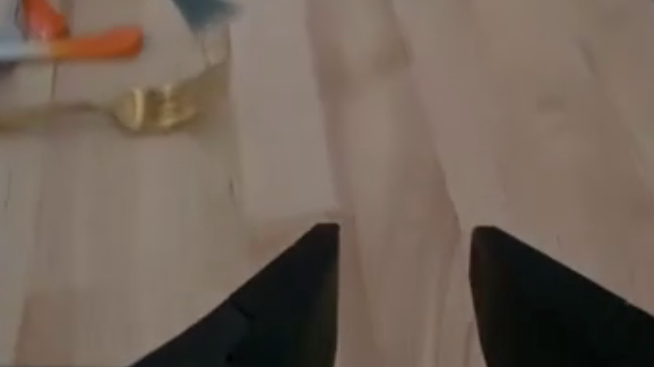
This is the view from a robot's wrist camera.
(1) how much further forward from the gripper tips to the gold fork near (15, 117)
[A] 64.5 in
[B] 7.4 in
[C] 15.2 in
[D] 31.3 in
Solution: B
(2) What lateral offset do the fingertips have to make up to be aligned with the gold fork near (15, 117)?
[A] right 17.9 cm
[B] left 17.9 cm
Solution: B
